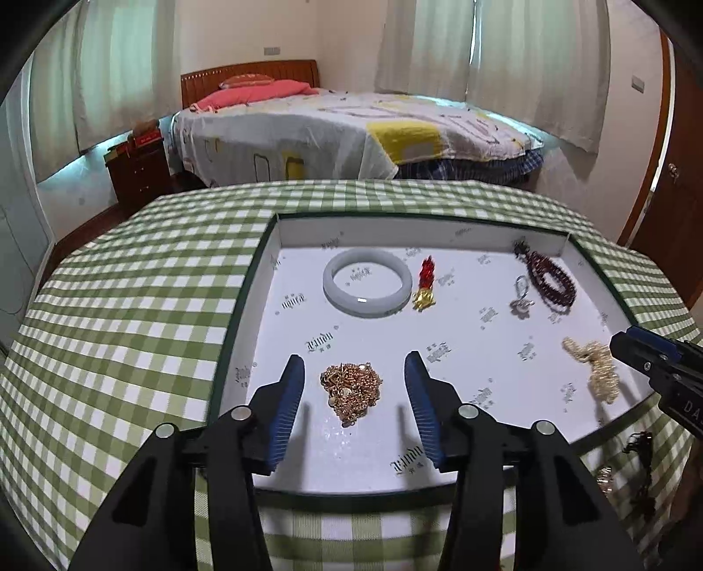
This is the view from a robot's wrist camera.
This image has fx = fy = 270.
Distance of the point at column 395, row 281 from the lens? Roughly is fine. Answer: Roughly 22 centimeters
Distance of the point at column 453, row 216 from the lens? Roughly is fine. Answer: Roughly 24 centimeters
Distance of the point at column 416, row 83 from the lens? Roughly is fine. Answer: Roughly 144 centimeters
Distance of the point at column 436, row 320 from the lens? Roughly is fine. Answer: Roughly 19 centimeters
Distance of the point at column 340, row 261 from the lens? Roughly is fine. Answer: Roughly 22 centimeters
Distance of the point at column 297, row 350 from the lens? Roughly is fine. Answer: Roughly 17 centimeters
